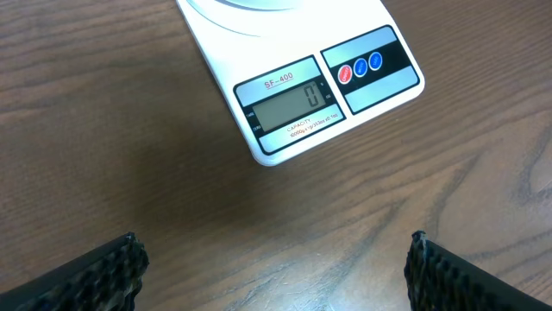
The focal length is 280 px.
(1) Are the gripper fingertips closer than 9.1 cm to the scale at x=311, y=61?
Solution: No.
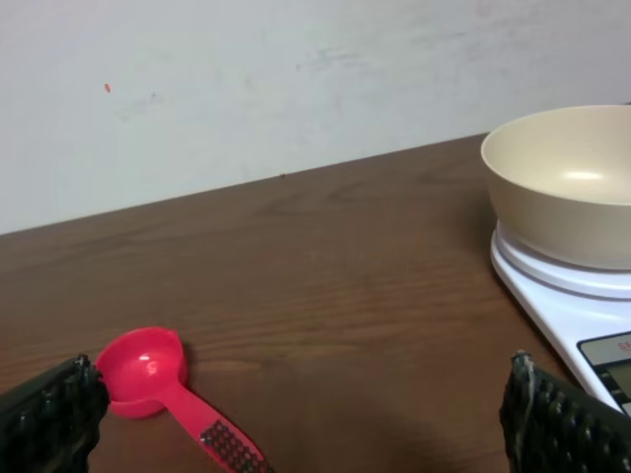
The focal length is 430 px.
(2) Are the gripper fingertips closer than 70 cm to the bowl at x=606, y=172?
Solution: Yes.
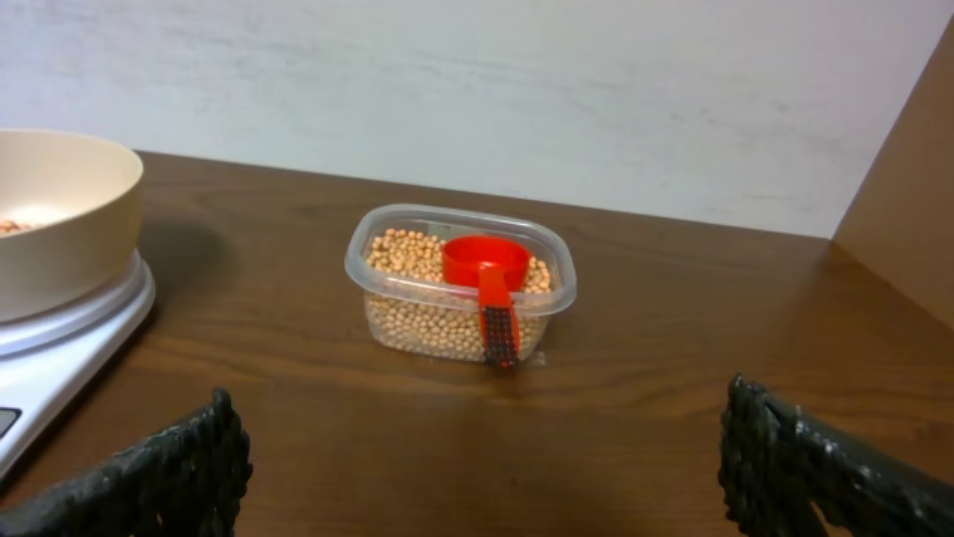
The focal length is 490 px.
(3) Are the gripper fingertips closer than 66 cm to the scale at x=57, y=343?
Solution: Yes.
